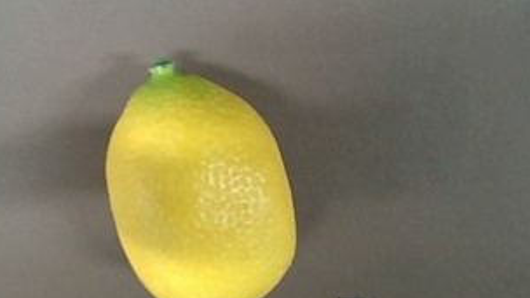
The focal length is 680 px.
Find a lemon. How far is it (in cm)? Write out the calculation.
Pixel: (197, 182)
Endpoints: (113, 209), (284, 166)
Size in pixels = √((284 − 113)² + (209 − 166)²) = 176 px
True size ≈ 5.9 cm
Distance = focal length × true size / size in pixels = 680 × 5.9 / 176 = 22.8 cm
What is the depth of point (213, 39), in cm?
25.6
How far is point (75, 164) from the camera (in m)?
0.27
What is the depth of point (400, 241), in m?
0.28
